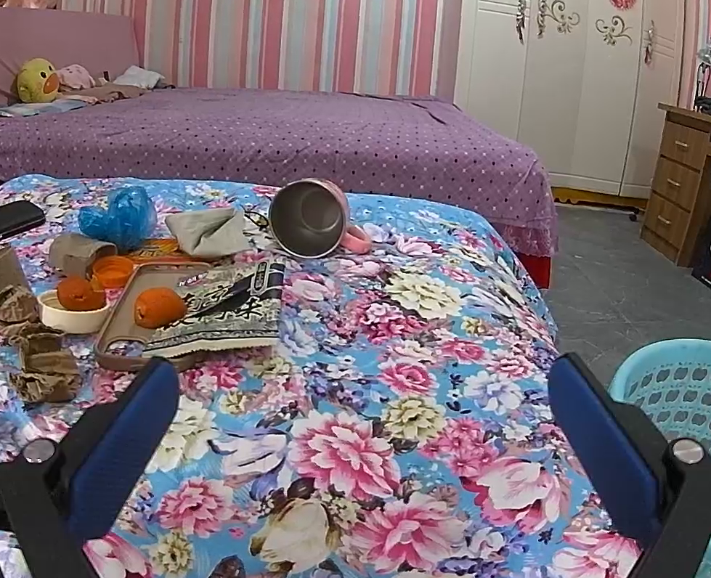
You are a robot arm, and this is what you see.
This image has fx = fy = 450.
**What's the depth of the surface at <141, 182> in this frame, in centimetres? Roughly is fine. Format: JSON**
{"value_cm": 59}

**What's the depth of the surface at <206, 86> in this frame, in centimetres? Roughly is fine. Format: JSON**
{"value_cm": 281}

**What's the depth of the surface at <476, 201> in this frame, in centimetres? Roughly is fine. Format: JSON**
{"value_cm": 112}

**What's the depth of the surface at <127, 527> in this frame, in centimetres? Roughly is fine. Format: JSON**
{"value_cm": 17}

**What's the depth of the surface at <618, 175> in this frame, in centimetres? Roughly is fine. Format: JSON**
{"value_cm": 244}

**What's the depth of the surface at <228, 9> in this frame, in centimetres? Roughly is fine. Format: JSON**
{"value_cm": 255}

